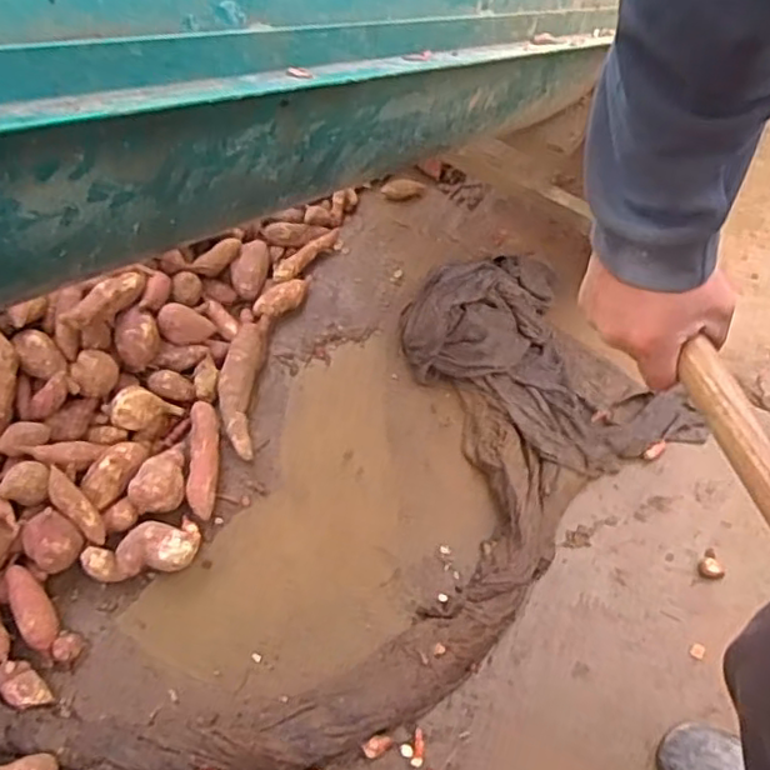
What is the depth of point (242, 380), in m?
1.447
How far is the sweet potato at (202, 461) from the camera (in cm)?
137.6
